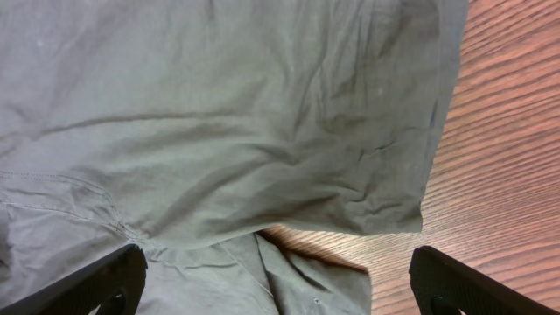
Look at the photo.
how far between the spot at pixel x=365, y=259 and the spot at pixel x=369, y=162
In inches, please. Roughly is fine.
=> approx 4 inches
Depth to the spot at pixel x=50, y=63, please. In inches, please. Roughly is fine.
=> It's roughly 10 inches from the lens.
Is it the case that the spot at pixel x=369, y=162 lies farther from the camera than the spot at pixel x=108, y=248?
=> No.
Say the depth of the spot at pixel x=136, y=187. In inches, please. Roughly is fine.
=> Roughly 11 inches.
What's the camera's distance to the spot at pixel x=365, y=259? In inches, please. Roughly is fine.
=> It's roughly 11 inches from the lens.
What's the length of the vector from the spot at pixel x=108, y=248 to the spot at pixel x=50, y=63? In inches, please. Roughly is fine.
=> They're about 8 inches apart.
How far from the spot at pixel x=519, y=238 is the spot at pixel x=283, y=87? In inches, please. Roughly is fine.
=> It's about 9 inches.
